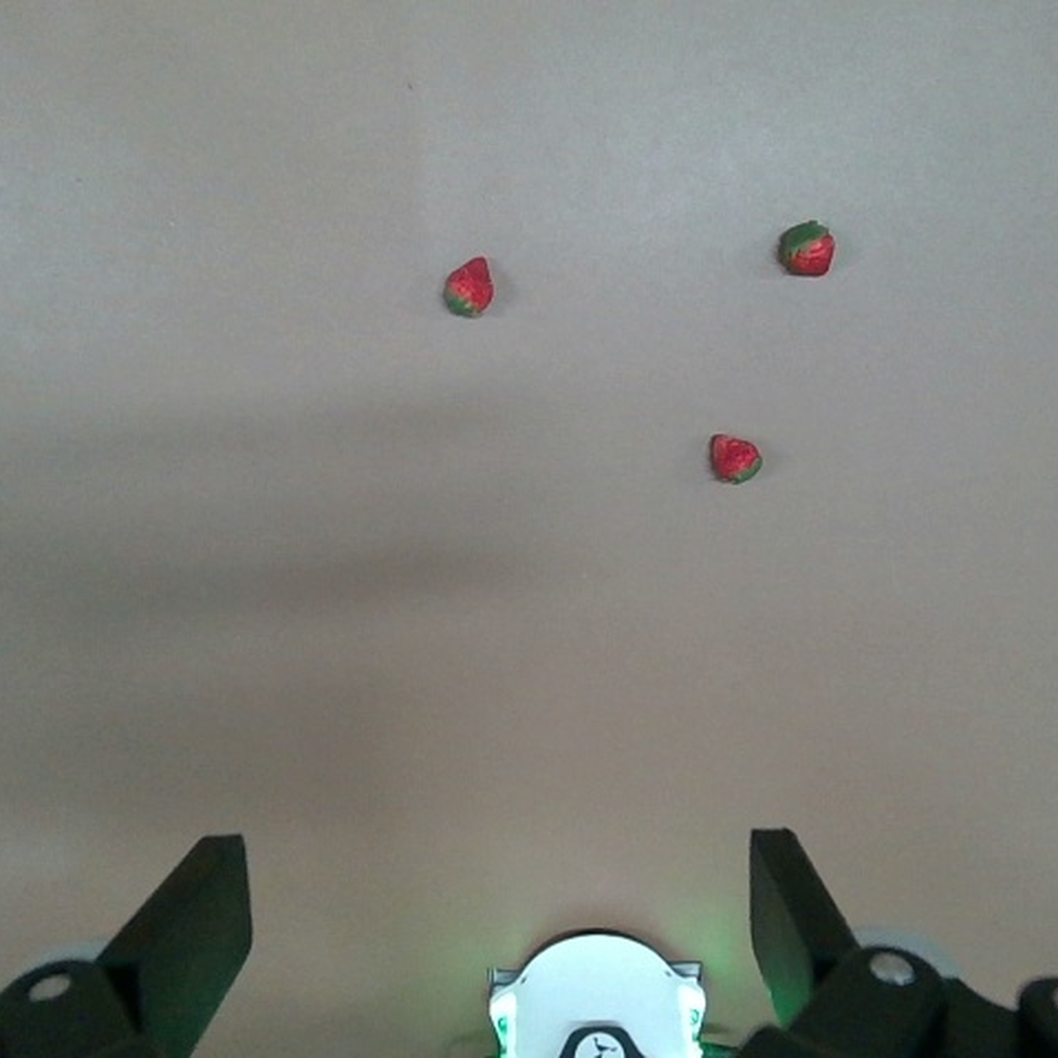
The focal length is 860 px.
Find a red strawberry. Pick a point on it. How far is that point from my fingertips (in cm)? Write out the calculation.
Where the fingertips would meet: pixel (500, 843), depth ≈ 16.4 cm
Red strawberry: pixel (807, 243), depth ≈ 55.9 cm
Ahead = object depth - fingertip depth = 55.9 - 16.4 = 39.5 cm
Right of the fingertips ≈ 17.6 cm
Down from the fingertips ≈ -25.0 cm
Straight-line distance = √(ahead² + right² + down²) = √(39.5² + 17.6² + (-25.0)²) = 50.0 cm
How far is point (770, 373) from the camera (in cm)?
59.7
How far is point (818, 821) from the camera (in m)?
0.708
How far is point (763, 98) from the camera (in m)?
0.543
